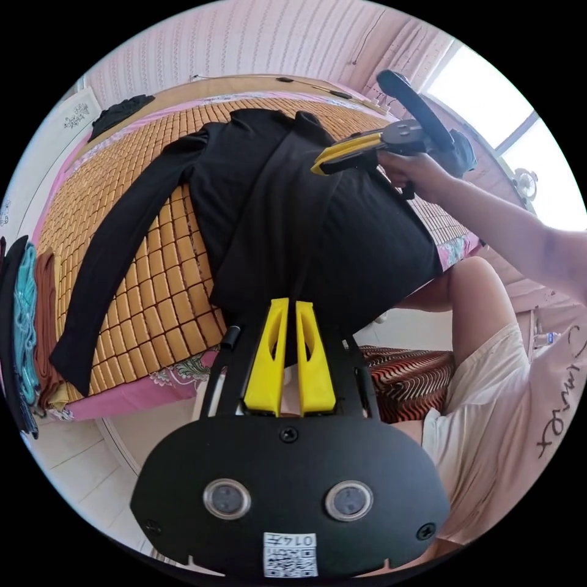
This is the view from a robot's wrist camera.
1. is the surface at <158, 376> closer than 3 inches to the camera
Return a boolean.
False
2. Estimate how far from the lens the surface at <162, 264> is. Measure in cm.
21
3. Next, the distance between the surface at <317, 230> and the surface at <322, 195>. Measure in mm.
90
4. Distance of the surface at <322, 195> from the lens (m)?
0.29
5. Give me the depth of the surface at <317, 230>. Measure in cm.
27
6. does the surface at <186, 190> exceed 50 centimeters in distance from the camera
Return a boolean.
False
